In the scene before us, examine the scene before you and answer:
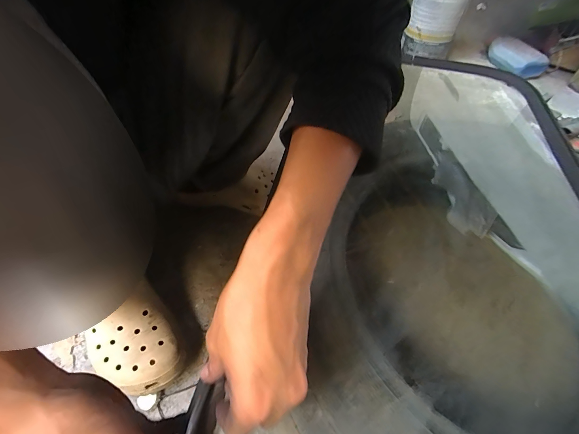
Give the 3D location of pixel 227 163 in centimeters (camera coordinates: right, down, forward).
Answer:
(-9.7, -8.4, 42.4)

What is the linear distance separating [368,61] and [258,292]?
0.535ft

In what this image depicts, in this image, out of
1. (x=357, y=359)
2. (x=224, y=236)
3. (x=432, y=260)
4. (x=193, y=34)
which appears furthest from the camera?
(x=432, y=260)

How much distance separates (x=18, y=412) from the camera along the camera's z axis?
0.154 meters

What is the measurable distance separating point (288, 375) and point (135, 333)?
28.7 centimetres

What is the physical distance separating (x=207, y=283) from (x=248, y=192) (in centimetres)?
17.4

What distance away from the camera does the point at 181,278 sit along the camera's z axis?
0.454 metres

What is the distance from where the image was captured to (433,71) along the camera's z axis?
0.548 meters

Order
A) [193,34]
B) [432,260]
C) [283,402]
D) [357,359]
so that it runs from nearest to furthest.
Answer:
[283,402] < [193,34] < [357,359] < [432,260]

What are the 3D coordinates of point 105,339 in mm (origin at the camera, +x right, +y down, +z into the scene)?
(-238, 158, 350)

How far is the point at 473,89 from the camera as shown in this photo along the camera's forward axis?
0.518 meters

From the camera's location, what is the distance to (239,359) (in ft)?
0.499

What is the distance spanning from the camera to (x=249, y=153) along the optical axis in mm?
413

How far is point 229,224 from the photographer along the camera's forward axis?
0.501 meters

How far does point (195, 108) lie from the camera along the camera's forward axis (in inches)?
10.47

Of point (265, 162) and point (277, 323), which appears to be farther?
point (265, 162)

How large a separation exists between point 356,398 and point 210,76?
29.4 centimetres

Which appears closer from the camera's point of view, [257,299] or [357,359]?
[257,299]

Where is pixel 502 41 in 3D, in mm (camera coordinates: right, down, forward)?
(765, -631, 976)

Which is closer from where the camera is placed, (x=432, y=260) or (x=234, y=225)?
(x=234, y=225)

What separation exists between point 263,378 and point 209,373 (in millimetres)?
68

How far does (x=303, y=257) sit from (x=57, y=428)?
0.561 ft

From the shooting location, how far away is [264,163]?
64.6cm
